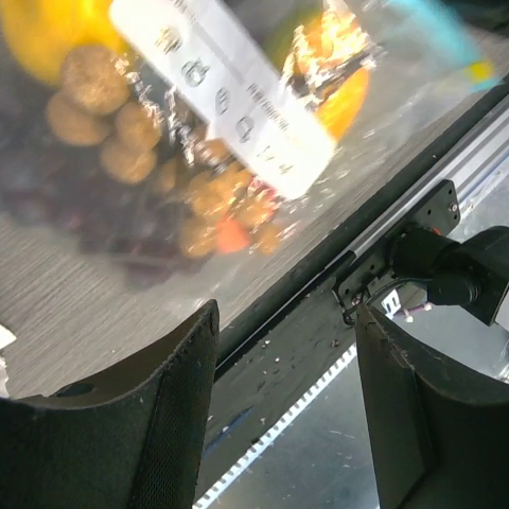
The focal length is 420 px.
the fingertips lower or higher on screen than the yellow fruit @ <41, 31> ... lower
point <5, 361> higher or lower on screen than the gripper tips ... lower
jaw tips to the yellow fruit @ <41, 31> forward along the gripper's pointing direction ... 165 millimeters
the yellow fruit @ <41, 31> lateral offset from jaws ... 141 millimeters to the left
